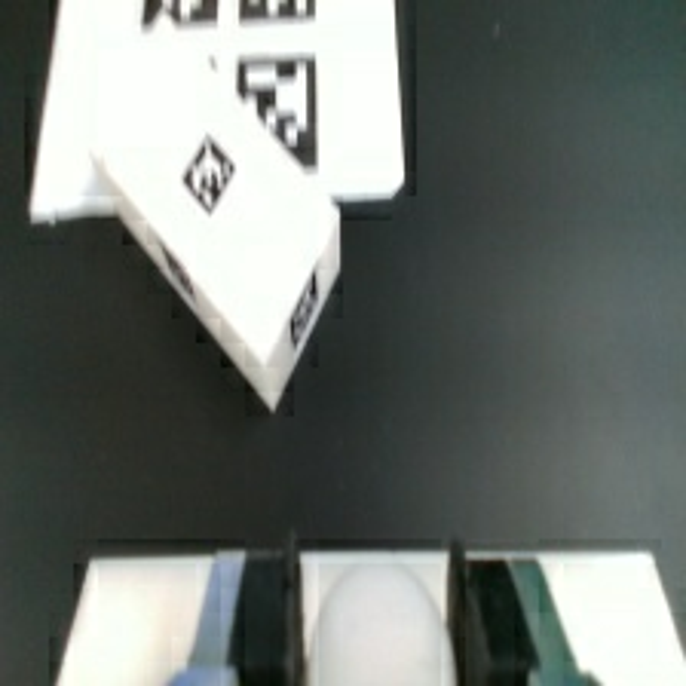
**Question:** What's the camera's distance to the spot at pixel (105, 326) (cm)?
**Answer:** Measured from the camera, the spot at pixel (105, 326) is 25.2cm away.

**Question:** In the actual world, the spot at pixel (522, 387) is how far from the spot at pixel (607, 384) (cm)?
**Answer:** From the spot at pixel (522, 387) to the spot at pixel (607, 384) it is 4.4cm.

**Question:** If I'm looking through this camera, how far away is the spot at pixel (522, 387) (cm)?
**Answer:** Along the camera's viewing axis, the spot at pixel (522, 387) is 24.7cm out.

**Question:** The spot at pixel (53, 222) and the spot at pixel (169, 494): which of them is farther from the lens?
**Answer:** Of the spot at pixel (53, 222) and the spot at pixel (169, 494), the more distant from the viewpoint is the spot at pixel (53, 222).

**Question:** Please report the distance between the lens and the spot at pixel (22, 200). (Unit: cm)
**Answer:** The z-distance from the camera to the spot at pixel (22, 200) is 27.0cm.

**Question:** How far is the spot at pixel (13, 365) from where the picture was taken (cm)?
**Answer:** The camera is separated from the spot at pixel (13, 365) by 24.6cm.

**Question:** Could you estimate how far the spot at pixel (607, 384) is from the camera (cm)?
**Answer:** The spot at pixel (607, 384) appears at a camera distance of 24.8cm.

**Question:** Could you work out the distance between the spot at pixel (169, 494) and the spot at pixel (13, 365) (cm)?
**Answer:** The Euclidean distance from the spot at pixel (169, 494) to the spot at pixel (13, 365) measures 9.3cm.

